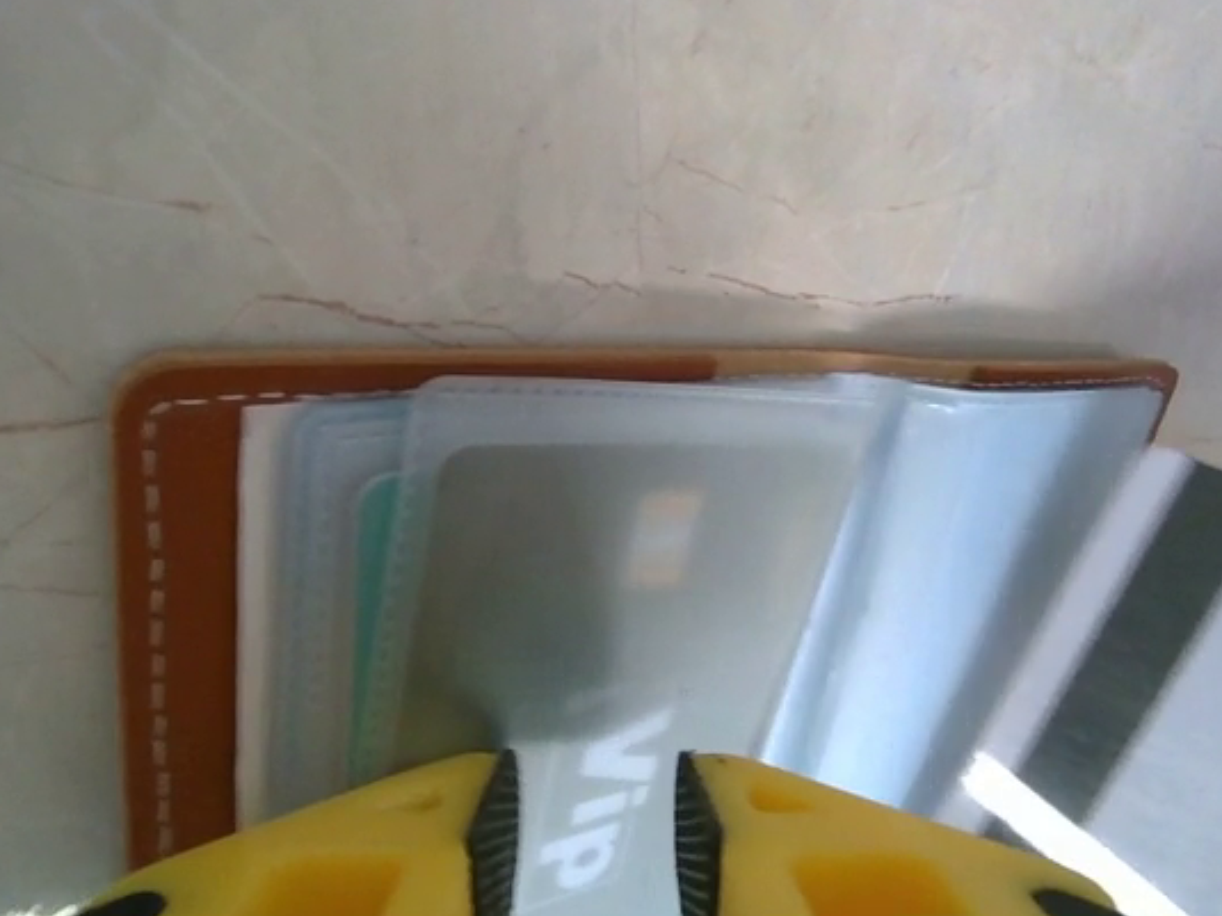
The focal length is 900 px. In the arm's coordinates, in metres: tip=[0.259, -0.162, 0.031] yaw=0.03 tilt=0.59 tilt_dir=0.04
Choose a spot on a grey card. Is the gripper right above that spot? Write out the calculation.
Grey card: pixel (633, 597)
Spot straight below the gripper: (557, 757)
Offset right in the picture ≈ 0.010 m
Offset up in the picture ≈ 0.018 m
Picture right, in the arm's axes = (cos(yaw), sin(yaw)) = (cos(0.03), sin(0.03)) = (1.000, 0.030)
Picture up, in the arm's axes = (-sin(yaw), cos(yaw)) = (-0.030, 1.000)
Move = offset right × picture right + offset up × picture up = 0.010 × (1.000, 0.030) + 0.018 × (-0.030, 1.000) = (0.009, 0.018) m
Target = tip + move = (0.259, -0.162) + (0.009, 0.018) = (0.268, -0.144) m
Length of the move = √(0.009² + 0.018²) = 0.02012 m
Lined up (within 0.02 m)? 0.02012 ≥ 0.02, so no
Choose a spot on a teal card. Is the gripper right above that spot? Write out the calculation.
Teal card: pixel (378, 572)
Spot straight below the gripper: (557, 757)
Offset right in the picture ≈ -0.017 m
Offset up in the picture ≈ 0.029 m
Picture right, in the arm's axes = (cos(yaw), sin(yaw)) = (cos(0.03), sin(0.03)) = (1.000, 0.030)
Picture up, in the arm's axes = (-sin(yaw), cos(yaw)) = (-0.030, 1.000)
Move = offset right × picture right + offset up × picture up = -0.017 × (1.000, 0.030) + 0.029 × (-0.030, 1.000) = (-0.018, 0.028) m
Target = tip + move = (0.259, -0.162) + (-0.018, 0.028) = (0.241, -0.134) m
Length of the move = √((-0.018)² + 0.028²) = 0.033 m
Lined up (within 0.02 m)? 0.033 ≥ 0.02, so no
